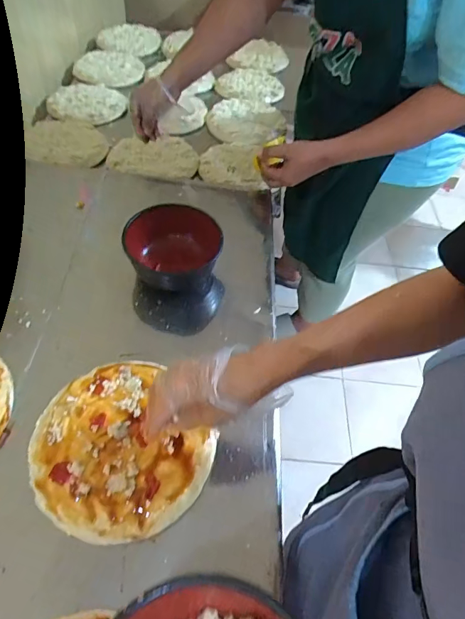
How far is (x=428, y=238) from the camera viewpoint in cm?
202.3

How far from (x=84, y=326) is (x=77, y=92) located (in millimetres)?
832

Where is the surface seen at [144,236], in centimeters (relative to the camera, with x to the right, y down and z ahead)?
(-13.8, -11.4, 63.6)

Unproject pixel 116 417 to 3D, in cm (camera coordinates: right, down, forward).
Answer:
(-13.2, 12.4, 46.5)

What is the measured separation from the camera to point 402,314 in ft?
1.12

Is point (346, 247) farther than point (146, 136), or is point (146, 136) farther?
point (346, 247)

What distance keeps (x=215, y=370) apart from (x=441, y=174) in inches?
27.36

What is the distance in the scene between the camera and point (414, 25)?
629 millimetres

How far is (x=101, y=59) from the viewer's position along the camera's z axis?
1.23 metres

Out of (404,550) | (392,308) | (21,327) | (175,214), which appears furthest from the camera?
(175,214)

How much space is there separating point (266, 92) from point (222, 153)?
14.05 inches

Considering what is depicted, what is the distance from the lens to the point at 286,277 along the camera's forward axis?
158.8 cm

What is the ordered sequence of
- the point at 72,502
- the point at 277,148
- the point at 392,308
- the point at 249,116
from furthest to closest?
the point at 249,116 > the point at 277,148 > the point at 72,502 > the point at 392,308

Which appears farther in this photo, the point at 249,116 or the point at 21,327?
the point at 249,116

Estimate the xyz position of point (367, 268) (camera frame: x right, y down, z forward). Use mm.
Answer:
(589, -178, 1761)

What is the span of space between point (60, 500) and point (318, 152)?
0.63 m

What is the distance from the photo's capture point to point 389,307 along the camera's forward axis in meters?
0.34

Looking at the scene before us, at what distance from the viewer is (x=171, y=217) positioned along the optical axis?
624mm

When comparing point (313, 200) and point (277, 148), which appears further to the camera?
point (313, 200)

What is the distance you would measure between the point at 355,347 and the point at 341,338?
0.058 feet

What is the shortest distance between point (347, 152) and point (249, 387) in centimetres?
49.6

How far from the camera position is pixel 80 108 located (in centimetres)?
103.5

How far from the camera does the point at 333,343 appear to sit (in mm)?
354
